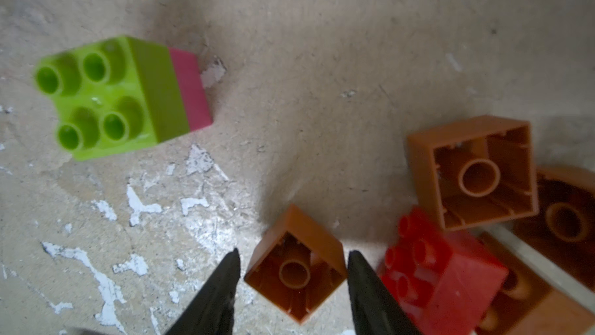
Q1. If the red brick @ (441, 272) and the orange-brown brick @ (294, 270) were packed in a box in reverse order from how the photo shows them, which side would the red brick @ (441, 272) be on, left or right?
A1. left

Q2. If the red brick @ (441, 272) tows the orange-brown brick @ (294, 270) behind it, which way is the pair heading in the image, left or right?
A2. right

